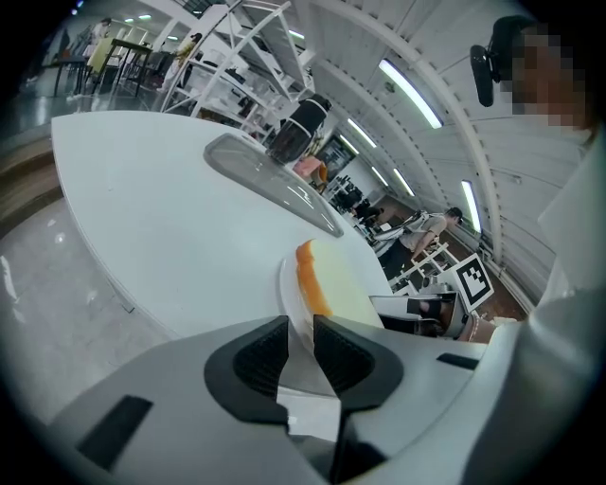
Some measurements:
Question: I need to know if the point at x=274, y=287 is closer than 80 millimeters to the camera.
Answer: nope

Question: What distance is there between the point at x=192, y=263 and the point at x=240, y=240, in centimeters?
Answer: I'd say 5.4 centimeters.

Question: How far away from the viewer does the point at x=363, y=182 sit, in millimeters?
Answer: It's 4691 millimeters away.

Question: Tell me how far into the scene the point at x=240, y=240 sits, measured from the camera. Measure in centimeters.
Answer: Approximately 13.6 centimeters.

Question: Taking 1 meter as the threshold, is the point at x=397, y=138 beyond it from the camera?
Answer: yep

